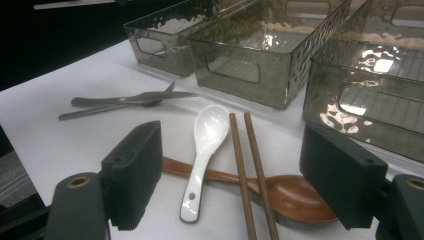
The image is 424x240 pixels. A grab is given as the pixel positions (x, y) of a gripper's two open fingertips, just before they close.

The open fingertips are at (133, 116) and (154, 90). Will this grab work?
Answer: Yes

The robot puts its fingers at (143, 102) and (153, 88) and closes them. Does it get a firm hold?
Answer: No

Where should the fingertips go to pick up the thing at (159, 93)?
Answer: [[115, 114], [128, 95]]

